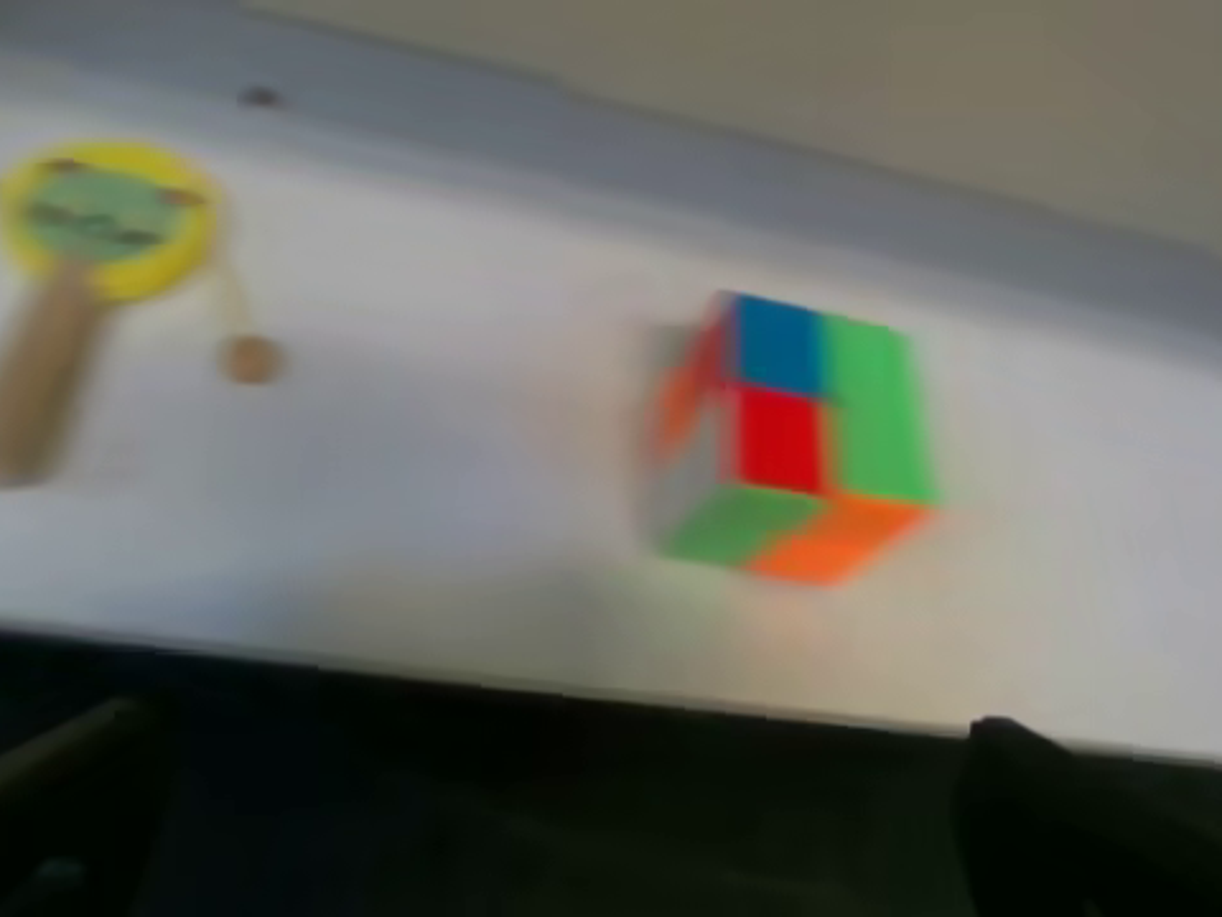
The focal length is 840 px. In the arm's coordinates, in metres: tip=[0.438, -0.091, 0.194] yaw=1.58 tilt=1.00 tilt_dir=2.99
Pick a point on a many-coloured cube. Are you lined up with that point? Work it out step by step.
Many-coloured cube: pixel (793, 439)
Going straight down, the gripper lands at: (449, 804)
Gap right in the picture ≈ 0.063 m
Gap up in the picture ≈ 0.074 m
Picture right, in the arm's axes = (cos(yaw), sin(yaw)) = (cos(1.58), sin(1.58)) = (-0.009, 1.000)
Picture up, in the arm's axes = (-sin(yaw), cos(yaw)) = (-1.000, -0.009)
Move = gap right × picture right + gap up × picture up = 0.063 × (-0.009, 1.000) + 0.074 × (-1.000, -0.009) = (-0.075, 0.062) m
Goal = tip + move = (0.438, -0.091) + (-0.075, 0.062) = (0.363, -0.029) m
Length of the move = √((-0.075)² + 0.062²) = 0.097 m
Lined up (within 0.02 m)? 0.097 ≥ 0.02, so no
